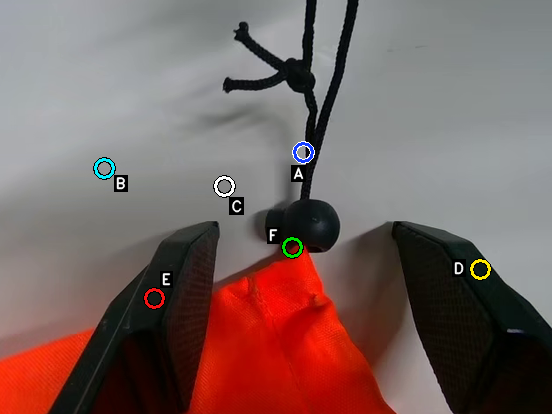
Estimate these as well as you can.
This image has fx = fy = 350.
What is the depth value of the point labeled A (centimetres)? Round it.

11 cm

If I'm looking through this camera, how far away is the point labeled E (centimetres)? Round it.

6 cm

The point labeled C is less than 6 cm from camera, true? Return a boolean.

false

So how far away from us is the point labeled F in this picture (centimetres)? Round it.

10 cm

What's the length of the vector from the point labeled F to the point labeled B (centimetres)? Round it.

6 cm

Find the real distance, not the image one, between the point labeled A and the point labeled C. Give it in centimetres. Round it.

3 cm

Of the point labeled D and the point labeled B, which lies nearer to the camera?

the point labeled D

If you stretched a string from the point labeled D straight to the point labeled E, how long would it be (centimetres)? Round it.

6 cm

